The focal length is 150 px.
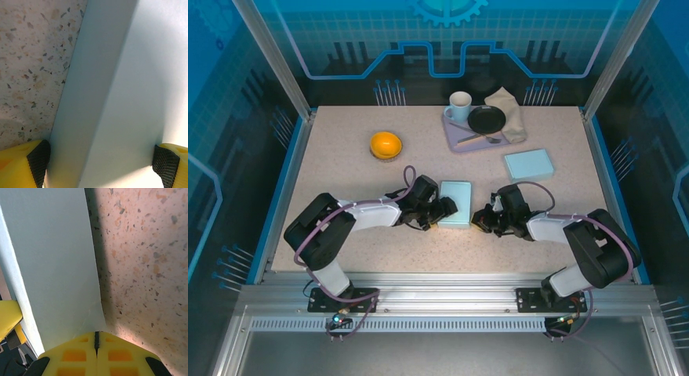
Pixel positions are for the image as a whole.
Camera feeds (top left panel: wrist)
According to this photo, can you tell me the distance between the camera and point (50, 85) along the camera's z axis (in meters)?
0.085

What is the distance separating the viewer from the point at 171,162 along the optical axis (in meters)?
0.075

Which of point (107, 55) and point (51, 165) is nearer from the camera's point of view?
point (107, 55)

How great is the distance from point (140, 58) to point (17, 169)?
0.069 meters

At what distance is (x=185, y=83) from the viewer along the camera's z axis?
85 mm

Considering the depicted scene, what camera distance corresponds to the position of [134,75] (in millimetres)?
66

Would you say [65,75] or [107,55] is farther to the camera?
[65,75]

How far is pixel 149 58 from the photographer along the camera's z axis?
68mm

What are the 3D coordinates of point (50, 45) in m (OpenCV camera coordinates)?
(-0.022, -0.024, 0.078)

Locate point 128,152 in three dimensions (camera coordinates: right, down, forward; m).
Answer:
(0.019, 0.032, 0.081)

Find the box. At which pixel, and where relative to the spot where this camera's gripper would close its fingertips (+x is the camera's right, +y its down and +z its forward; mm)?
(132, 90), offset (12, -36, -24)

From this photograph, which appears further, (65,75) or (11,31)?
(65,75)

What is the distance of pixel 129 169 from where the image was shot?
3.41 inches

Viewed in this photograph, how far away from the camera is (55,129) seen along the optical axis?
0.300ft

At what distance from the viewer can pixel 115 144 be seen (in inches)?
2.93

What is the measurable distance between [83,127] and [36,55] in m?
0.042

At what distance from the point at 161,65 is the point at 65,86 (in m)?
0.052

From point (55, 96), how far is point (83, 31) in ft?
0.128
